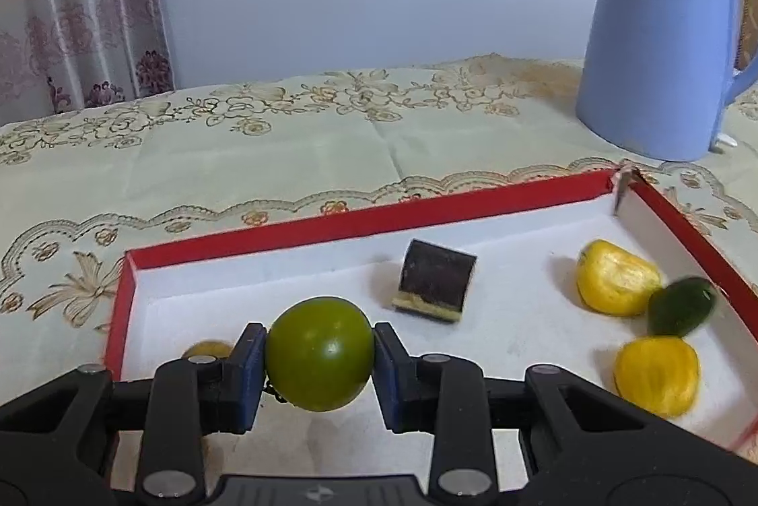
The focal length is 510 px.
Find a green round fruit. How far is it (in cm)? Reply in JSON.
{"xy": [320, 345], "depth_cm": 12.8}
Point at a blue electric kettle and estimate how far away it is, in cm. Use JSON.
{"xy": [660, 81], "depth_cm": 35.1}
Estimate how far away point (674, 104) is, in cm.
35.4
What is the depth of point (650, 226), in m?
0.273
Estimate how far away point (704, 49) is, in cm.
32.4
